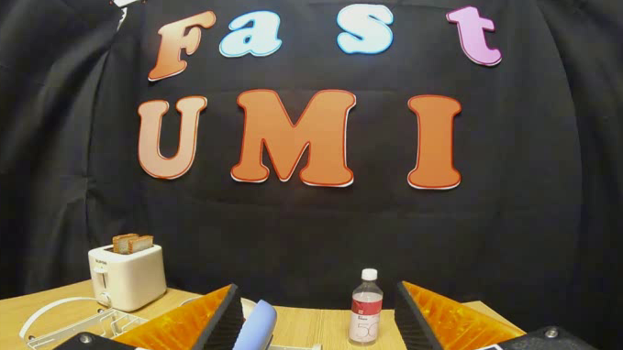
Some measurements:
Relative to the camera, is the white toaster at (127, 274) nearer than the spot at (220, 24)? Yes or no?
yes
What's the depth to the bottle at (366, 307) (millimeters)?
approx. 472 mm
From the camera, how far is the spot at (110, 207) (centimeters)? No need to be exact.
approx. 88 cm
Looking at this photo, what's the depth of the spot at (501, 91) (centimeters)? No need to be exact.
approx. 73 cm
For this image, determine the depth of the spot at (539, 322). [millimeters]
approx. 633 mm
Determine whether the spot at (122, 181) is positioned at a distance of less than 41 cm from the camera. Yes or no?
no
